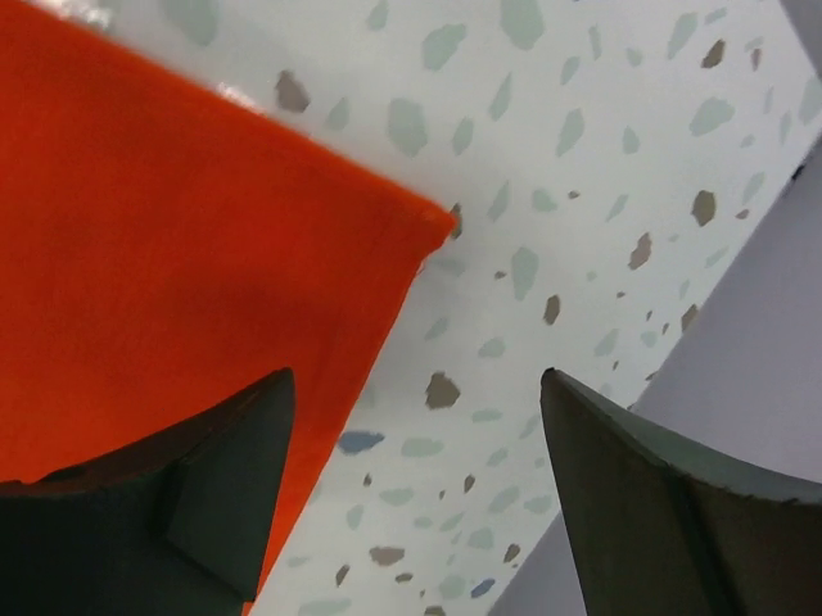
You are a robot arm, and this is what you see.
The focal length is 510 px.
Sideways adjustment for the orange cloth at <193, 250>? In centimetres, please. Left 6.3 cm
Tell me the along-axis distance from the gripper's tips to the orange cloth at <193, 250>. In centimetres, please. 2.3 cm
